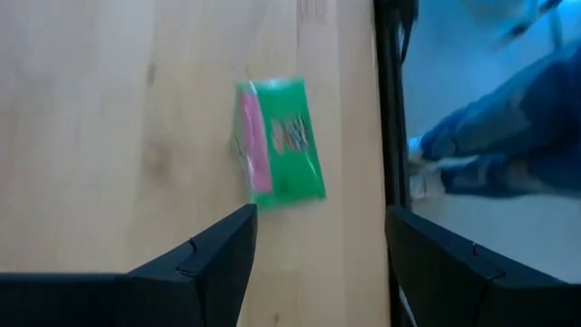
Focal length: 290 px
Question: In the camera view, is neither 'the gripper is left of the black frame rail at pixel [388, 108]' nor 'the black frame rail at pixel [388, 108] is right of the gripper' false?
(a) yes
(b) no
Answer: (a)

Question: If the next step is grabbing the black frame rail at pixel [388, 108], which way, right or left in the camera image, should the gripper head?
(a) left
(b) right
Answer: (b)

